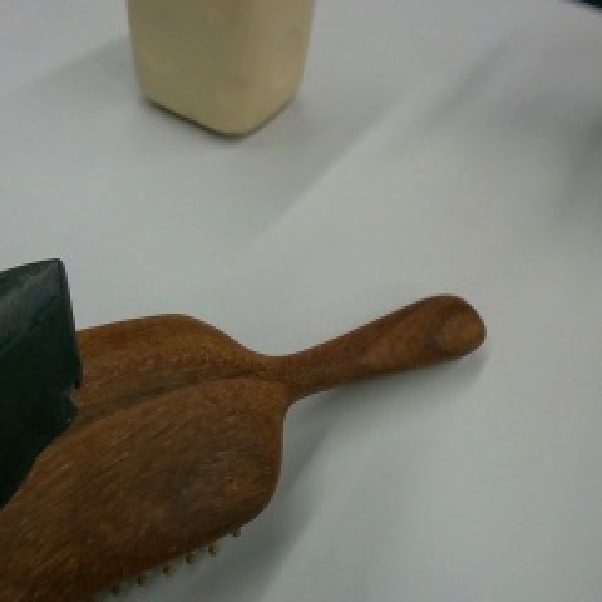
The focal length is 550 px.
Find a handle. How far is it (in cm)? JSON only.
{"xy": [432, 332], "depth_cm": 22.2}
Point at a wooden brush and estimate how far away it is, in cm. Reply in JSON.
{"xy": [151, 480], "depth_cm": 15.3}
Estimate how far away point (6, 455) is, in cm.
6.9
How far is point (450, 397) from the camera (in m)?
0.234
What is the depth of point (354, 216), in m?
0.293
